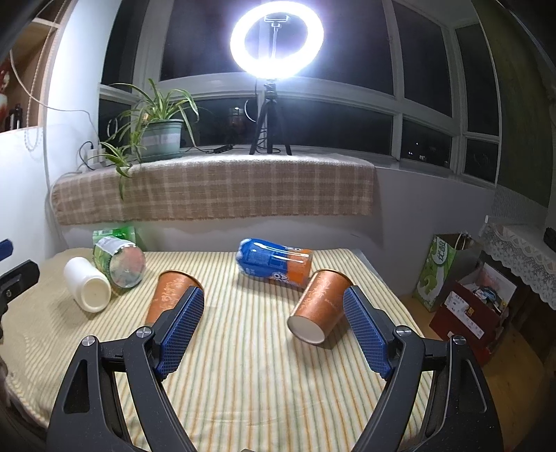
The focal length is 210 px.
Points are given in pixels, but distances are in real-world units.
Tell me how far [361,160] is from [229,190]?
0.334 m

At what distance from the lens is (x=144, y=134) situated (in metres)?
0.476

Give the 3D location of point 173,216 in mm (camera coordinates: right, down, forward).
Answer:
(-233, -34, 459)

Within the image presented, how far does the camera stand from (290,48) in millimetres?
401

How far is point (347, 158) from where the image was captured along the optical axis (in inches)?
21.16

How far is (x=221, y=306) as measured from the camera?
30.5 cm

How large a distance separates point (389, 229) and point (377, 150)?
94.0 centimetres

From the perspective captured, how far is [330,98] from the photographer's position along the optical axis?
1.068 m

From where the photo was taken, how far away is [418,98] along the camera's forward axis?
3.428 feet

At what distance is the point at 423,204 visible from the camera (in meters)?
0.517

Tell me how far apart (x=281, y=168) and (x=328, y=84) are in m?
0.992

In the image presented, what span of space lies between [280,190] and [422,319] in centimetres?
61.4

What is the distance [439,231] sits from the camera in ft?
1.855

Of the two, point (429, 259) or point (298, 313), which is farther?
point (429, 259)

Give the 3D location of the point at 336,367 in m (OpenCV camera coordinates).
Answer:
(0.074, 0.161, 0.207)

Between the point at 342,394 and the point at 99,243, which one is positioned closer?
the point at 342,394

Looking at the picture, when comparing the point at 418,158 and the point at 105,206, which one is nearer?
the point at 105,206

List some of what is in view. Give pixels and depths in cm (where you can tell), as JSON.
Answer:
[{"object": "striped tablecloth", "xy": [243, 365], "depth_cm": 21.2}, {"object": "potted plant", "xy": [160, 134], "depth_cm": 48.9}, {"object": "blue-and-orange packet", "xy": [275, 263], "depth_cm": 33.8}, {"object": "white jar", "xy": [87, 290]}, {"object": "green-labelled can", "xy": [120, 264], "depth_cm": 28.8}, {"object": "lit ring light", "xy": [276, 42]}]
